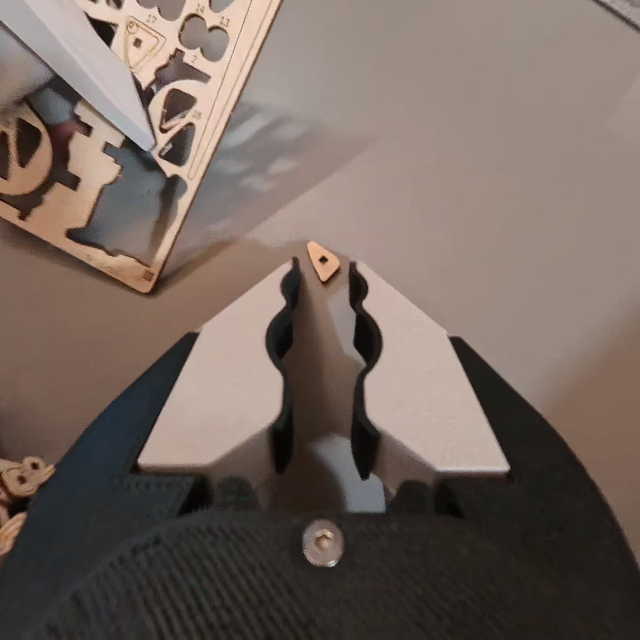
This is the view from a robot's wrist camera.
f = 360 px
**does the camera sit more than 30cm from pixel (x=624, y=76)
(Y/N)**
N

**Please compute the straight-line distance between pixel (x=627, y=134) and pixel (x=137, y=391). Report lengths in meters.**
roughly 0.230m

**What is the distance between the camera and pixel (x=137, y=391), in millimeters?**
roughly 79mm

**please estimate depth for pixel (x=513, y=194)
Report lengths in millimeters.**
roughly 160mm

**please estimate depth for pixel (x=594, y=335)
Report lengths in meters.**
roughly 0.146m

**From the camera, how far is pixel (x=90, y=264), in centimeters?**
roughly 16.2cm

